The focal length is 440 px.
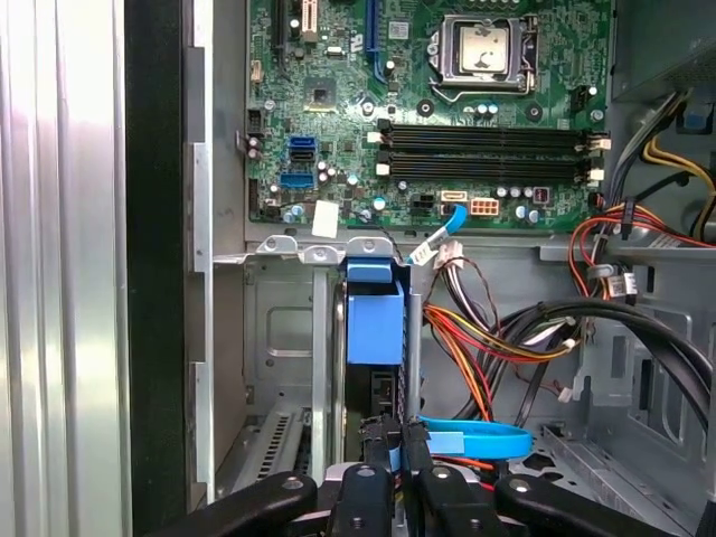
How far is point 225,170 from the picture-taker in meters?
0.263

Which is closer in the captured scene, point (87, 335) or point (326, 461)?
point (326, 461)

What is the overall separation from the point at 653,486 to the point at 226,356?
10.44 inches

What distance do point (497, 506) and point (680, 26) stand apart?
28.8 centimetres

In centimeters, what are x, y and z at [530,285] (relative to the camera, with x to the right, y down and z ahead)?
(12.7, 0.9, 32.5)

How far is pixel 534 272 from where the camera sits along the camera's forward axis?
0.324m

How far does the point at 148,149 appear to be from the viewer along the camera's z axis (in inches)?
5.79

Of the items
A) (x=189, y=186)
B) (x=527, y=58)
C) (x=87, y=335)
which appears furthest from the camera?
(x=87, y=335)

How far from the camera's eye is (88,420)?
0.330 metres

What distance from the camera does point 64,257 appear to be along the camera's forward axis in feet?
1.057

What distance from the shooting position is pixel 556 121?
30.7 cm

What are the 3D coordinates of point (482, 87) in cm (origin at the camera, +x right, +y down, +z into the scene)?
(8.6, -12.7, 30.1)

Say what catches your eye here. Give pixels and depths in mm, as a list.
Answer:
- disk (374, 324): 169 mm

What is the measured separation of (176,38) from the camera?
14.5 centimetres

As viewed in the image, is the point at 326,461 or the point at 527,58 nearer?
the point at 326,461

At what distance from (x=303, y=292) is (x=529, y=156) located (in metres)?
0.187

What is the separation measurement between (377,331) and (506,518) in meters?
0.078

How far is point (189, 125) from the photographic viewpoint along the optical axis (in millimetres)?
152
